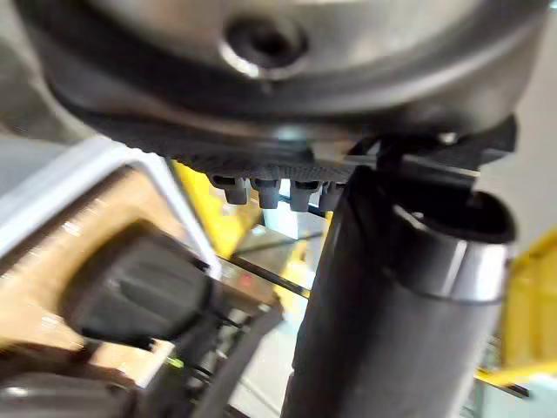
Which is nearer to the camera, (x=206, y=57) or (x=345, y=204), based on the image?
(x=206, y=57)

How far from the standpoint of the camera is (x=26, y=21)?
0.04 metres

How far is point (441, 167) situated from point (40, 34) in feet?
0.26

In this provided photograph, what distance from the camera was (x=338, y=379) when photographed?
0.07m

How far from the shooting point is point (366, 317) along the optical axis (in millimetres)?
60

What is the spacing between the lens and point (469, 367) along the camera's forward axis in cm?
6.0

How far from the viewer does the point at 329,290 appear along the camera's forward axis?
0.226 feet

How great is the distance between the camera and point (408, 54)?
4.2cm

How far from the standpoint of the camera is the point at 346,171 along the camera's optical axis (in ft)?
0.24

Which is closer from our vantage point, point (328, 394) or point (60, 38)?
point (60, 38)

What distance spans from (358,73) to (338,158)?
0.02 metres

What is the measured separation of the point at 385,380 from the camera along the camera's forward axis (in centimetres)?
6.2

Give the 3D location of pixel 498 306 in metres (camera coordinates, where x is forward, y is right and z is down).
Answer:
(0.056, 0.044, 0.018)

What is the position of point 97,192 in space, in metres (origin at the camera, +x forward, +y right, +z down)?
(0.297, -0.222, -0.036)

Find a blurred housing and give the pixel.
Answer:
(139, 292)

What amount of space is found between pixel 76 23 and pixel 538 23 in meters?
0.07

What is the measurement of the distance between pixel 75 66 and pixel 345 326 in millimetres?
77

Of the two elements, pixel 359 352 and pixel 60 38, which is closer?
pixel 60 38
